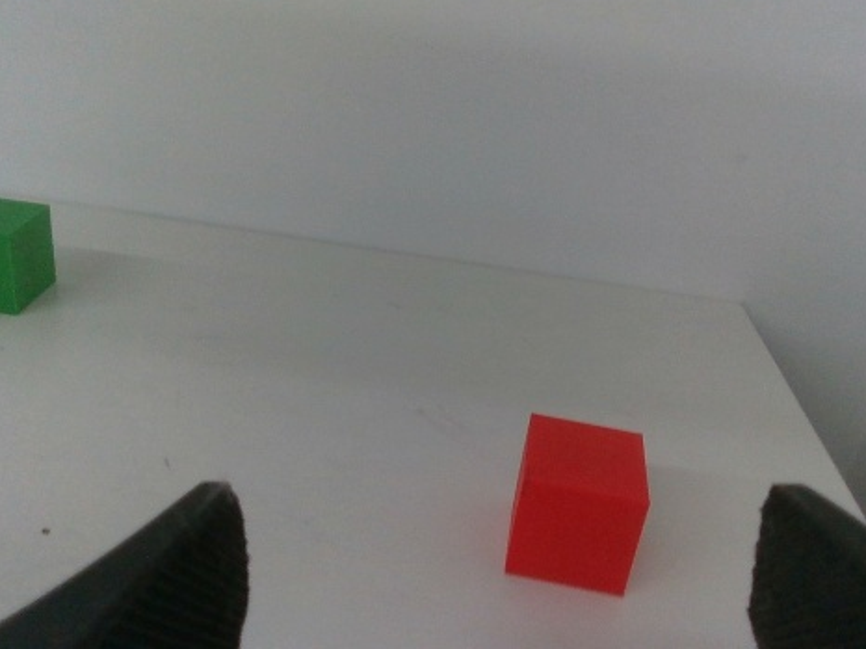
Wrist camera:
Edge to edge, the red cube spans 2.0 in.
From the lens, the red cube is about 12.9 in away.
